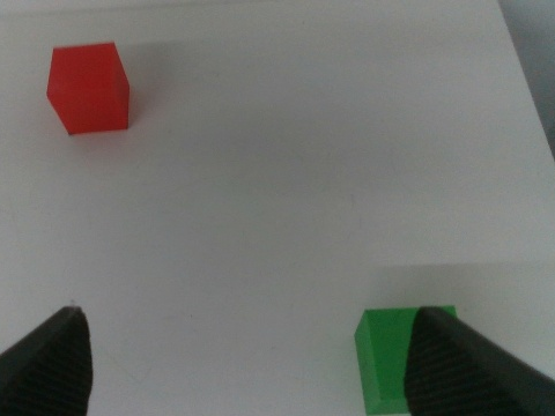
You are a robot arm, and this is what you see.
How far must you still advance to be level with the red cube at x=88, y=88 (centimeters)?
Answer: 30.8 cm.
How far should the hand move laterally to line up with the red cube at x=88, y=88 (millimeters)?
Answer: 110 mm left.
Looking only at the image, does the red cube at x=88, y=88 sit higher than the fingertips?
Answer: Yes.
